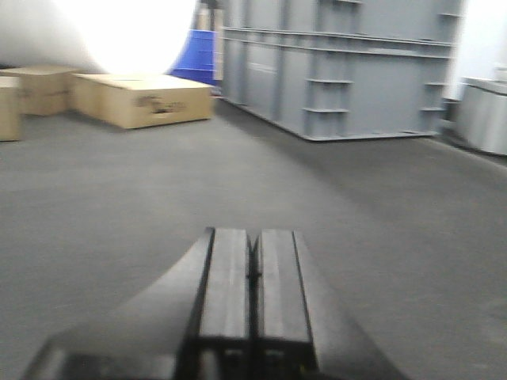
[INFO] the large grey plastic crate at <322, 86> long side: 60.0cm
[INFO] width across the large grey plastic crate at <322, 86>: 22.3cm
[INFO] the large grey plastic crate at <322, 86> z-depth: 83.3cm
